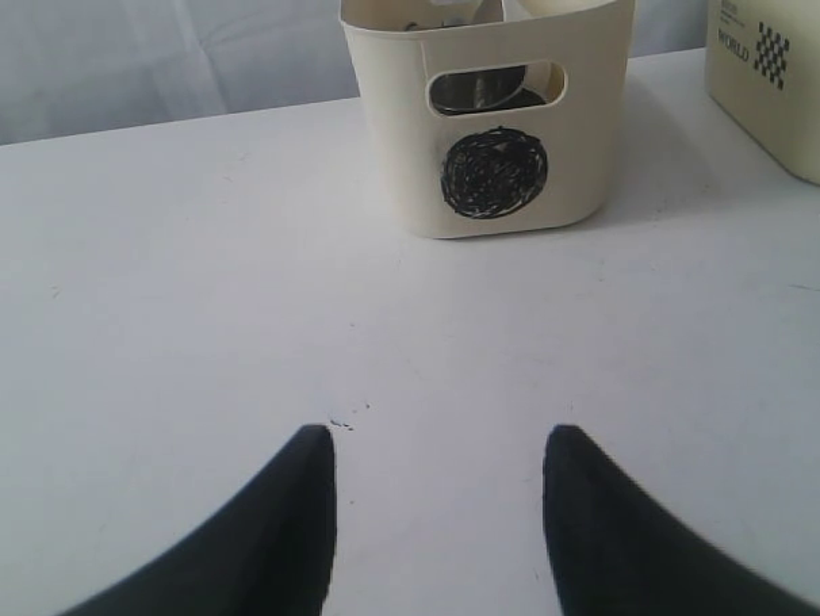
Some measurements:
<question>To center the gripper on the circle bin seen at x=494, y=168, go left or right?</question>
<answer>My answer: right.</answer>
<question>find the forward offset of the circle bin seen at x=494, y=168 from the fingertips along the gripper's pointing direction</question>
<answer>30.7 centimetres ahead.</answer>
